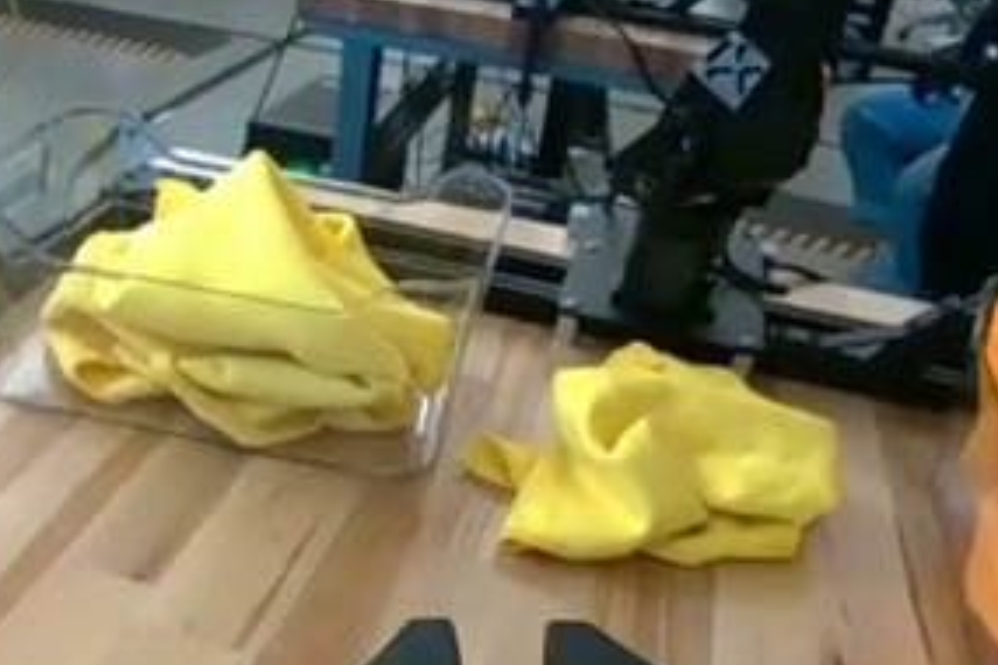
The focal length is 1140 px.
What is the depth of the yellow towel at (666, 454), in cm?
54.3
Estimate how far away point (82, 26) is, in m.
4.68
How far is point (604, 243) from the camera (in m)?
0.79
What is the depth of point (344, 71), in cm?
183.4
